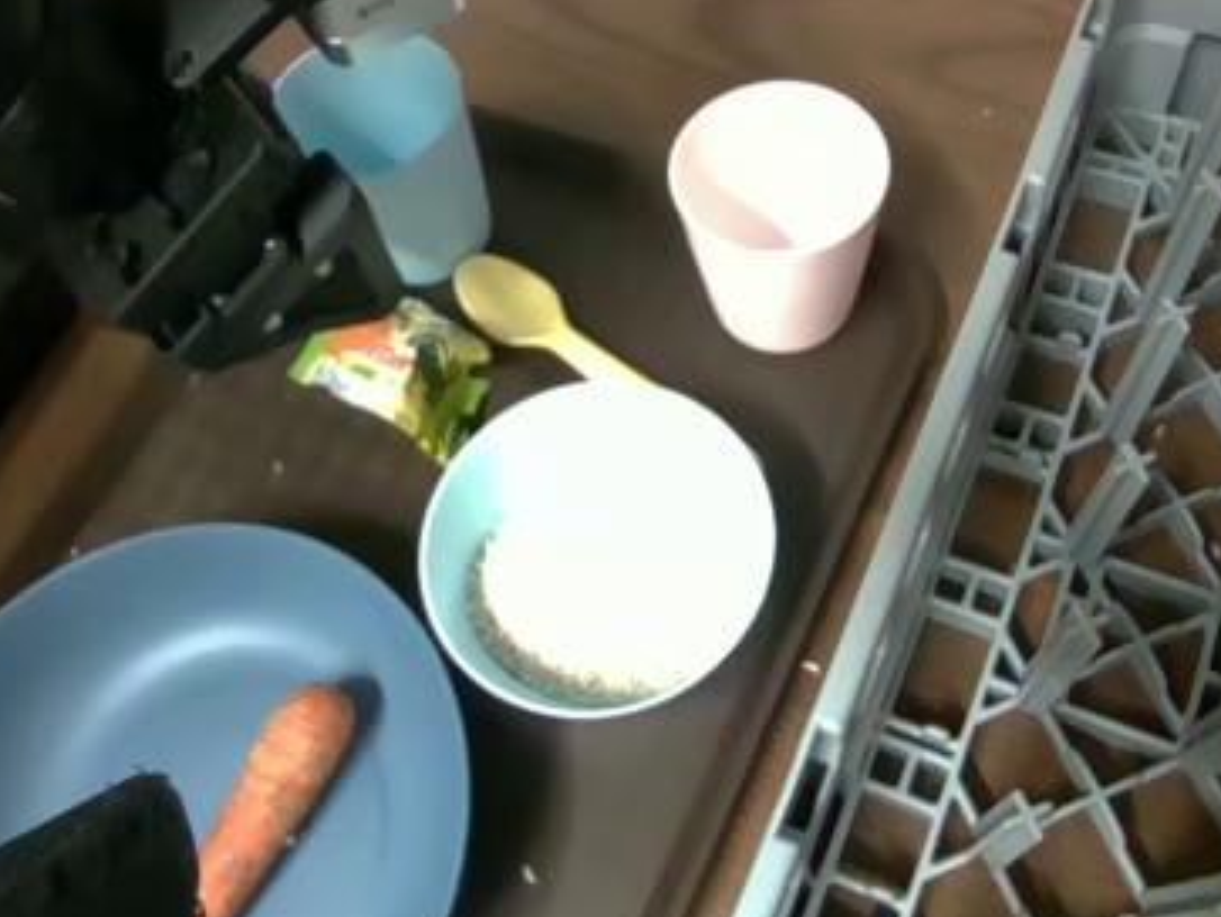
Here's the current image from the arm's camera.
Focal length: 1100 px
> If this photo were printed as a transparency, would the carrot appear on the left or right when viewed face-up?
left
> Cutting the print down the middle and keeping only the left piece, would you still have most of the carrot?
yes
